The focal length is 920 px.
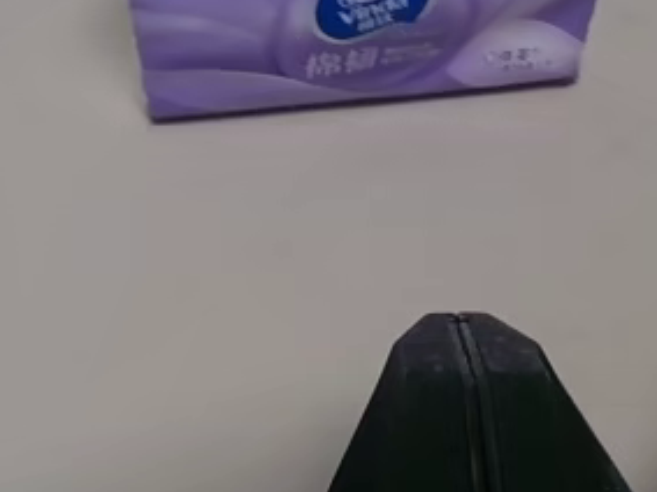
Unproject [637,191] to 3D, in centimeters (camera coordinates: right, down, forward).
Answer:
(7.6, -1.4, 22.0)

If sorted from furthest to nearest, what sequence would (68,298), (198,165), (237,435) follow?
1. (198,165)
2. (68,298)
3. (237,435)

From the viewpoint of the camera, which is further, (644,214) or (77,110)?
(77,110)

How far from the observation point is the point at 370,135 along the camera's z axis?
0.233 metres

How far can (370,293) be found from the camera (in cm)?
20.1

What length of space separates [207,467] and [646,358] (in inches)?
3.67

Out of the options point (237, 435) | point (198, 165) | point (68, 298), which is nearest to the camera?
point (237, 435)

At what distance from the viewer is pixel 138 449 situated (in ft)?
0.580

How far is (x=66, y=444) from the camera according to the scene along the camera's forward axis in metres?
0.178

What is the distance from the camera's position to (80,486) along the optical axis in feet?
0.565

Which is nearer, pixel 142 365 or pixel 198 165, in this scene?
pixel 142 365

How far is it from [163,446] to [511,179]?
0.347 ft

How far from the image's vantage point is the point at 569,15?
8.84 inches

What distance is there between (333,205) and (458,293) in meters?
0.038

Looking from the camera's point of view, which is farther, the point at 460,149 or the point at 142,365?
the point at 460,149

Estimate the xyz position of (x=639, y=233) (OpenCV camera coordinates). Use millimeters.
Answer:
(74, -3, 211)

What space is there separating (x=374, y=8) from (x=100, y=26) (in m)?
0.092

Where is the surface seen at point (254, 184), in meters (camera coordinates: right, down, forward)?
(-0.018, -0.015, 0.223)

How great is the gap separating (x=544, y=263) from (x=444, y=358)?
0.113 m

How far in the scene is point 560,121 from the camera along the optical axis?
0.779 ft

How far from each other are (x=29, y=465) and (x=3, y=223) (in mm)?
64

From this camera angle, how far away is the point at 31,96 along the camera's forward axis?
24.3 cm

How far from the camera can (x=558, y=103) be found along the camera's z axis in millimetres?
242
